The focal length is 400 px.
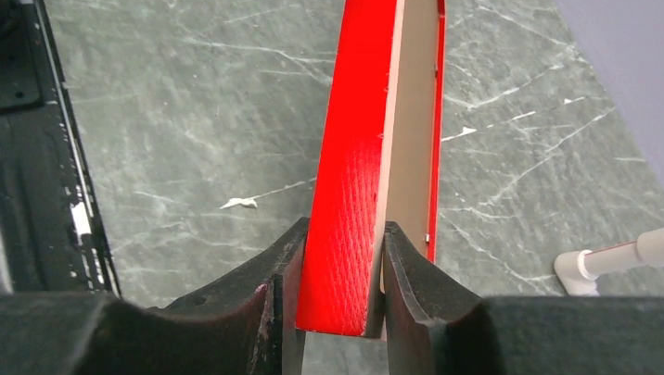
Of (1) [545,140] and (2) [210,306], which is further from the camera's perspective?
(1) [545,140]

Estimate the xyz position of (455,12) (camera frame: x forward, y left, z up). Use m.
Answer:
(0.570, -0.182, 0.257)

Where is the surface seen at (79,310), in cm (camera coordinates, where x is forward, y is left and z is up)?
(3.5, 2.1, -1.0)

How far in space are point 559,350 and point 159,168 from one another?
42.0 centimetres

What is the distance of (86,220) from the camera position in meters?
0.377

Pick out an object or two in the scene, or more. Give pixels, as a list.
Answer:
- pale tan panel (413, 96)

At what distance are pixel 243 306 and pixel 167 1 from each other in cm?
48.8

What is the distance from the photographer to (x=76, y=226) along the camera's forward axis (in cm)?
37.3

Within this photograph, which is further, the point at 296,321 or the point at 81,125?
the point at 81,125

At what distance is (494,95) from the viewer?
538mm

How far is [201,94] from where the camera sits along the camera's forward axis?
43.9 cm

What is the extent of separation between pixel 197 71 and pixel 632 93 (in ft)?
2.015

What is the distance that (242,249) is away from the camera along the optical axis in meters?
0.400

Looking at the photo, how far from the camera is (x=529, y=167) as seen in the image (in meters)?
0.515

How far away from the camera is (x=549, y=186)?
1.684ft

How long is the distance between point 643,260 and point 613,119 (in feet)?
1.030

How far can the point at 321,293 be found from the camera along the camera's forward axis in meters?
0.114

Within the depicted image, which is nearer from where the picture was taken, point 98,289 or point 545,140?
point 98,289
